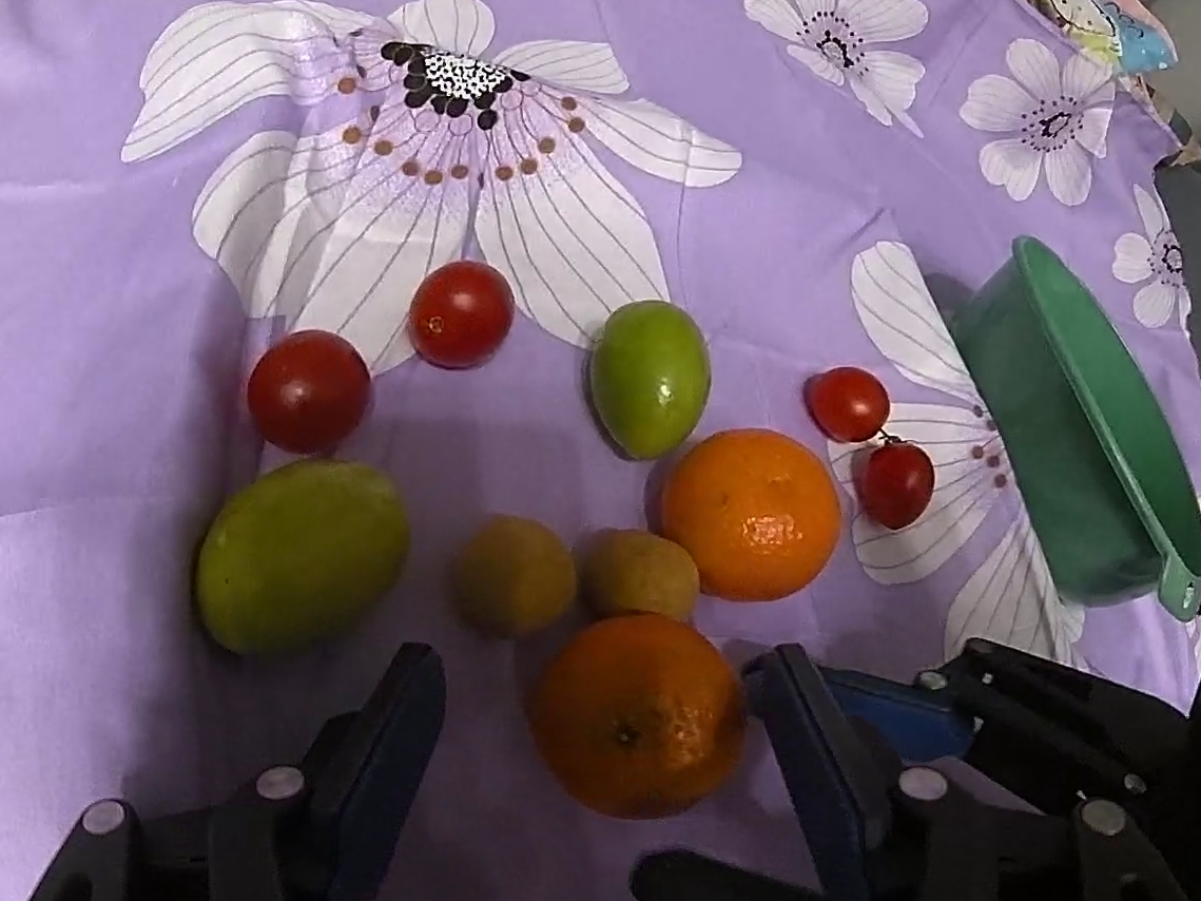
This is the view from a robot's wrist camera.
The purple flowered cloth @ (192,81) is the target; the vertical direction the yellow-green fruit @ (515,571) needs to travel in the image is up.
From the green fruit @ (292,561), the spot where the purple flowered cloth @ (192,81) is lies, in the camera's frame, 0.074m to the left, 0.137m up and 0.037m forward.
In this photo, the way the green bowl @ (1095,457) must go, left or right, to reach the yellow-green fruit @ (515,571) is left.
Pushing the green fruit @ (292,561) to the green bowl @ (1095,457) moves it, in depth from the camera, farther
Along the image's vertical axis, the purple flowered cloth @ (192,81) is displaced from the green bowl @ (1095,457) in this direction: up.
Along the camera's depth axis, the green bowl @ (1095,457) relative to the yellow-green fruit @ (515,571) is farther.
